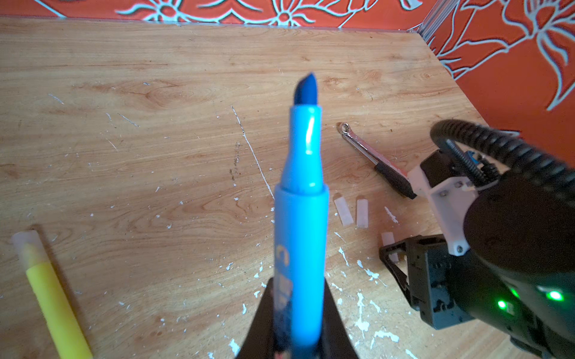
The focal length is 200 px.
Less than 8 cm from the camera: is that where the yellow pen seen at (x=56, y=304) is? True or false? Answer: false
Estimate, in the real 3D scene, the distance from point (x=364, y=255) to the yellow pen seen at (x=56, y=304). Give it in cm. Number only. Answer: 32.1
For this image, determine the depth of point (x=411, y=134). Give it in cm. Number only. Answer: 39.5
